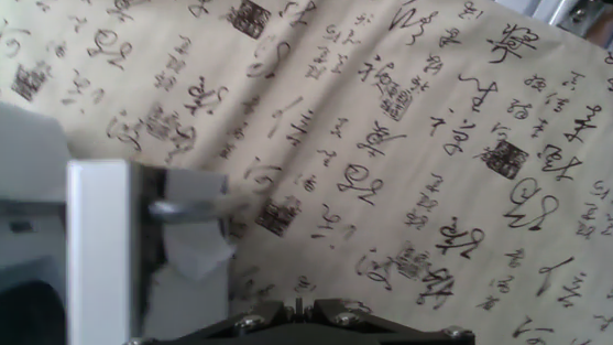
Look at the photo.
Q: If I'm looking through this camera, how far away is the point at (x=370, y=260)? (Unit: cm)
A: That's 49.1 cm.
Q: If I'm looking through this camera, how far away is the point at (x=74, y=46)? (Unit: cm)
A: That's 50.4 cm.
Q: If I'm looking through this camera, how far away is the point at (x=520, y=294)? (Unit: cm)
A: That's 48.4 cm.
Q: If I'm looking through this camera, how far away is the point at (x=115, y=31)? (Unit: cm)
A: That's 50.3 cm.
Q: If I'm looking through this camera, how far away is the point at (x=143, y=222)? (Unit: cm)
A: That's 25.5 cm.
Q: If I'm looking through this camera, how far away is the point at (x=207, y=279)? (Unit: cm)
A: That's 37.1 cm.
